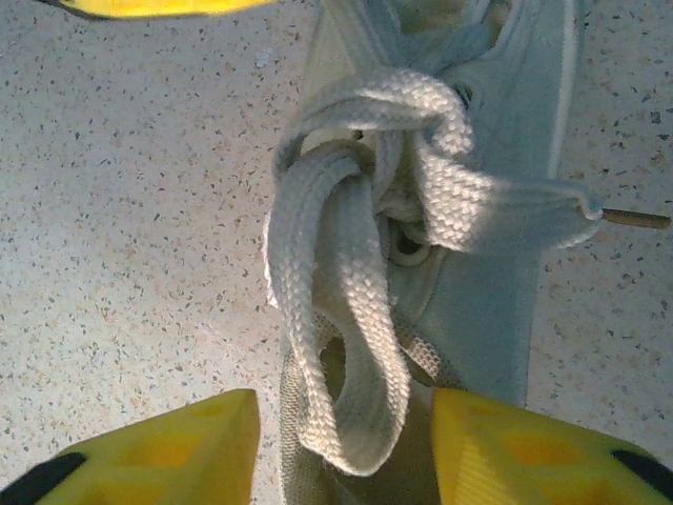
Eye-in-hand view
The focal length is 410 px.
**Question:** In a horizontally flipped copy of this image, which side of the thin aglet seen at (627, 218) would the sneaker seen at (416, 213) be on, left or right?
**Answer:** right

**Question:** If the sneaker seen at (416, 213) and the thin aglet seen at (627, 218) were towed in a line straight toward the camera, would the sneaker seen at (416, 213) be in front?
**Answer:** yes

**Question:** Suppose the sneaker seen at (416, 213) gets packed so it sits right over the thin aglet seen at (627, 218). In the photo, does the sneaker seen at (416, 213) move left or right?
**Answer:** right

